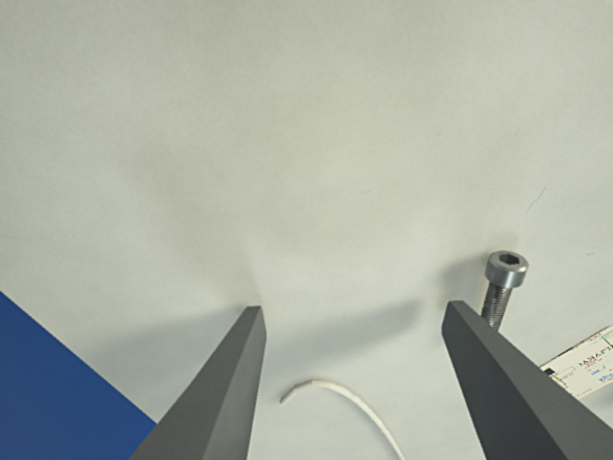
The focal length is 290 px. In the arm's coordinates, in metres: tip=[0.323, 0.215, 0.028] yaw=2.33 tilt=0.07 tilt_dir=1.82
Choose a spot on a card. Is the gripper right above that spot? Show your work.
Card: at (594, 362)
Going straight down, the gripper lands at: (353, 309)
Error right in the picture ≈ 0.131 m
Error up in the picture ≈ -0.050 m
Picture right, in the arm's axes = (cos(yaw), sin(yaw)) = (cos(2.33), sin(2.33)) = (-0.688, 0.725)
Picture up, in the arm's axes = (-sin(yaw), cos(yaw)) = (-0.725, -0.688)
Move = error right × picture right + error up × picture up = 0.131 × (-0.688, 0.725) + (-0.050) × (-0.725, -0.688) = (-0.054, 0.129) m
Target = tip + move = (0.323, 0.215) + (-0.054, 0.129) = (0.269, 0.344) m
Length of the move = √((-0.054)² + 0.129²) = 0.140 m
Lined up (within 0.02 m)? 0.140 ≥ 0.02, so no
